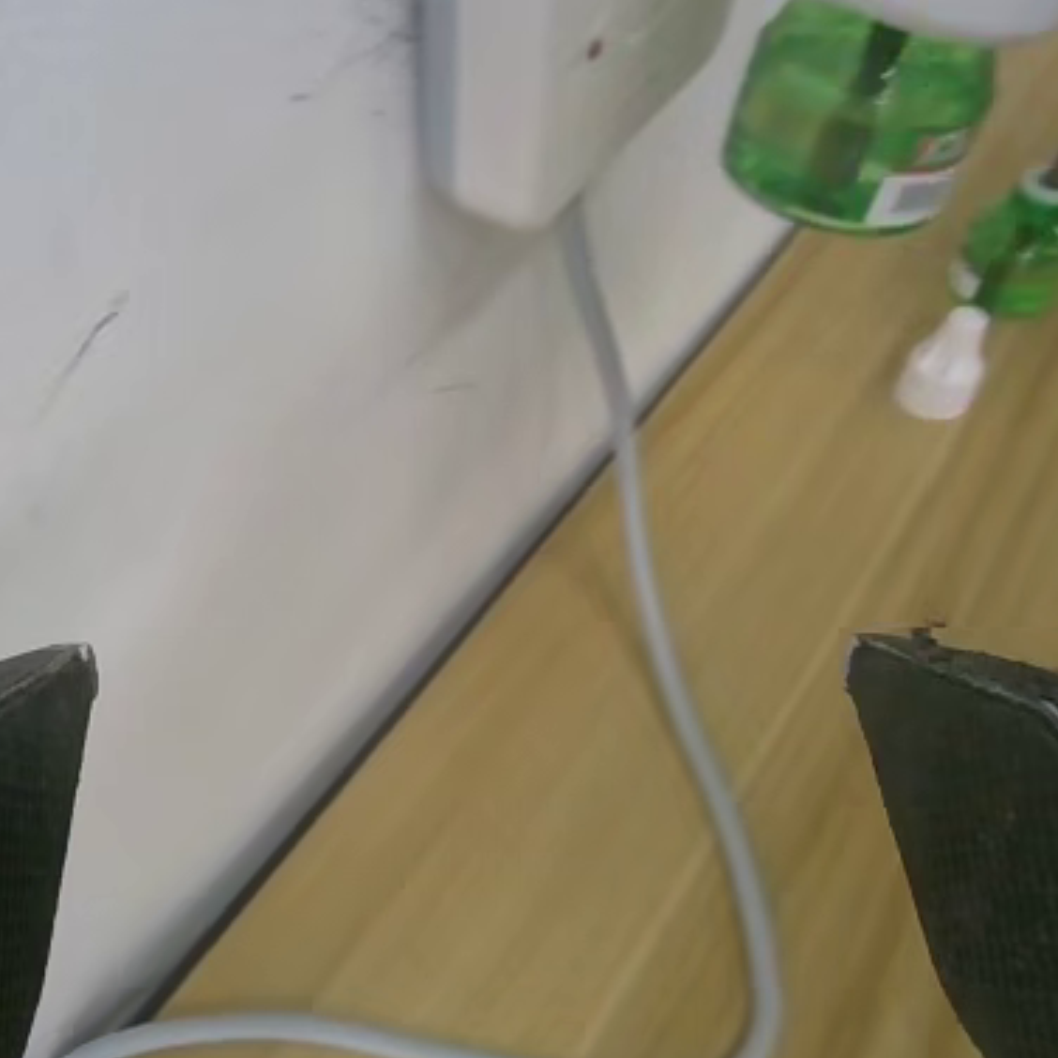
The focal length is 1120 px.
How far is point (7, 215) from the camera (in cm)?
16.8
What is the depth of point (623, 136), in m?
0.239
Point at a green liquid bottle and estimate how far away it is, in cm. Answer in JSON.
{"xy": [859, 111], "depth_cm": 19.8}
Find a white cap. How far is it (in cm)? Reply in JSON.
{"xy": [941, 378], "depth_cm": 40.7}
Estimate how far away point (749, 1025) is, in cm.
29.4
